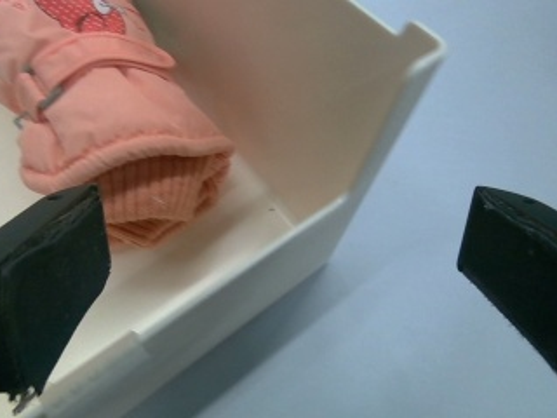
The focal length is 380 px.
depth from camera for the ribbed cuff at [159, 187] About 6.3 inches.
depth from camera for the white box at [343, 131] About 6.5 inches.
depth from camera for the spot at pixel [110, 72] About 6.3 inches.
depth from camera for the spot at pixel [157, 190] About 6.3 inches.
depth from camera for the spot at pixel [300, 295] About 8.5 inches.
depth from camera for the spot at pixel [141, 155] About 5.8 inches.
